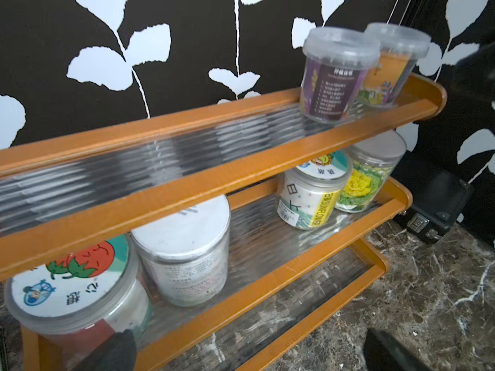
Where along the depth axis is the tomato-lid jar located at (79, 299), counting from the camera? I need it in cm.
16.2 cm.
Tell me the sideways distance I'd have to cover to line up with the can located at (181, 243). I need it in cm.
5.3 cm to the left.
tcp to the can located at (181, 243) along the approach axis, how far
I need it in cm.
9.0 cm.
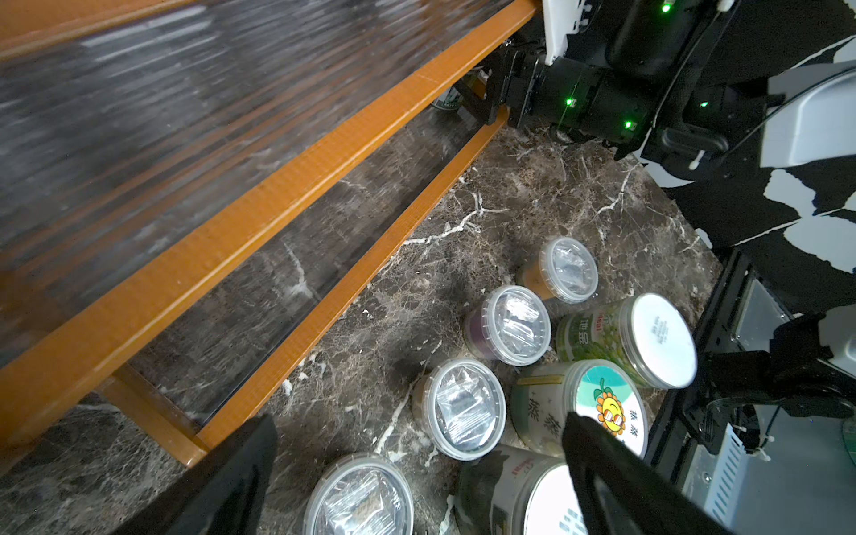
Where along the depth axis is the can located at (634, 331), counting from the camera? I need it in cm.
28.0 cm.
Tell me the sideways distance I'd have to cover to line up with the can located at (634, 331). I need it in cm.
20.0 cm to the right.
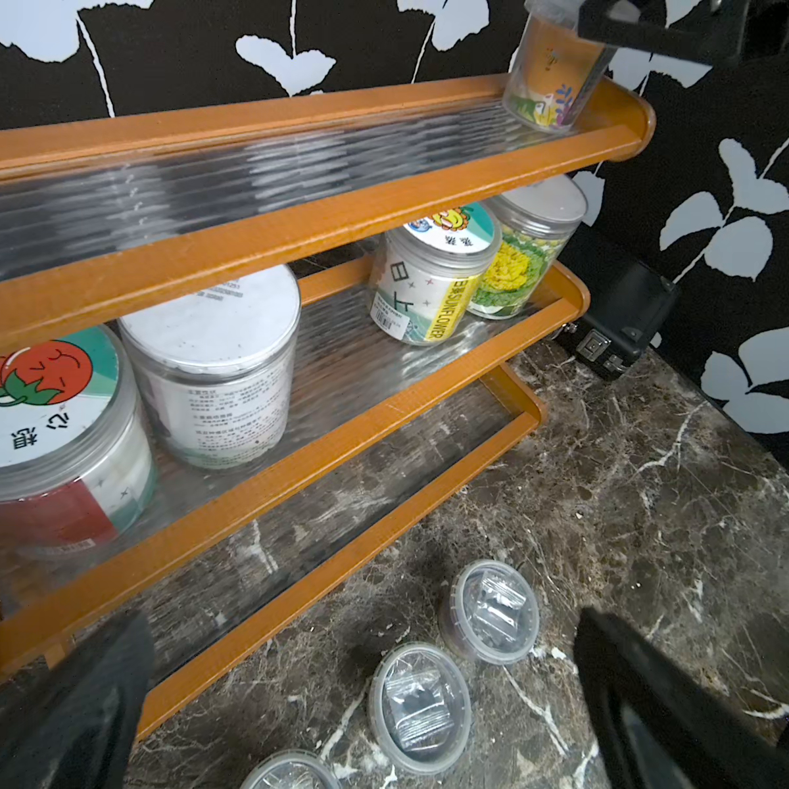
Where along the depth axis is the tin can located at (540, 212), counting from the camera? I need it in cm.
31.9 cm.
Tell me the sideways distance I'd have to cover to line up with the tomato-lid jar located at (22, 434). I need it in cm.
12.9 cm to the left.
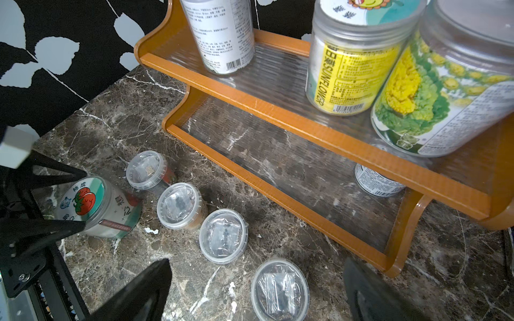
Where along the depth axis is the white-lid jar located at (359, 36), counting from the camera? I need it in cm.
13.7 cm.
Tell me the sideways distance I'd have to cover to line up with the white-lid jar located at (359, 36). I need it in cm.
7.9 cm to the right.
